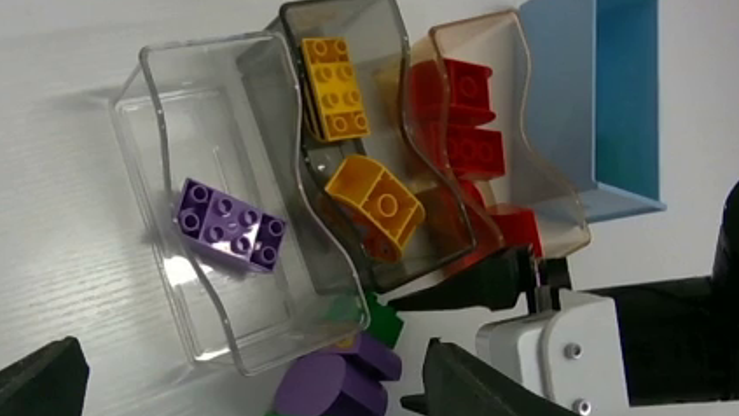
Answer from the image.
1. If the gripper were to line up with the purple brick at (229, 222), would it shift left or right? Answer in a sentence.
To reach the purple brick at (229, 222), the hand has to go left.
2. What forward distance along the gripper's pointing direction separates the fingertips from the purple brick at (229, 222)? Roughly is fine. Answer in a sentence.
The gripper's remaining advance to be level with the purple brick at (229, 222) is 0.18 metres.
